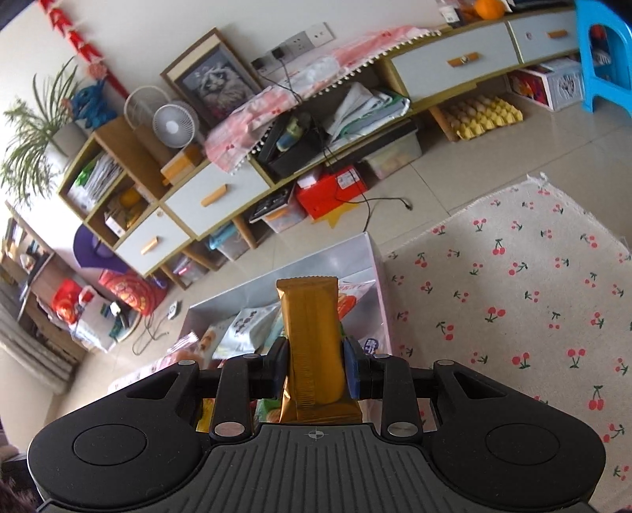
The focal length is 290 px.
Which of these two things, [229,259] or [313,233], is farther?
[229,259]

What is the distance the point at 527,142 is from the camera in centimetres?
70.0

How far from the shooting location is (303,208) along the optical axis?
3.550 feet

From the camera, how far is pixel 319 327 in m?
0.120

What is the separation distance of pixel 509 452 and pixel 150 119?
1.248 meters

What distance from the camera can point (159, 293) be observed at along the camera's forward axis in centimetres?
136.6

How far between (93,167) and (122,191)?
250 mm

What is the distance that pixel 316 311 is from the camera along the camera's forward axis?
12.3cm

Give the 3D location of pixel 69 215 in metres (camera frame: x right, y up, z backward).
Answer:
(-1.344, 0.309, -1.157)

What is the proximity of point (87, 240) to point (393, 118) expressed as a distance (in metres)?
1.380

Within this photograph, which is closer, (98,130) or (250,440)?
(250,440)

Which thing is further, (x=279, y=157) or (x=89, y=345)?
(x=89, y=345)

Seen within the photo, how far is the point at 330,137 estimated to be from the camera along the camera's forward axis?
0.859 m

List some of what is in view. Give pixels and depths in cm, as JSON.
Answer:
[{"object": "gold packet", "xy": [312, 339], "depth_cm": 11.9}]

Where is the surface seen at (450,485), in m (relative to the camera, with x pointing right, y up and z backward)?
(0.024, -0.038, -0.039)

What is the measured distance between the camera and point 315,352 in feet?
0.385

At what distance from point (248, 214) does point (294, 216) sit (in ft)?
0.592

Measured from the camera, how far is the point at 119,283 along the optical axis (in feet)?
4.091
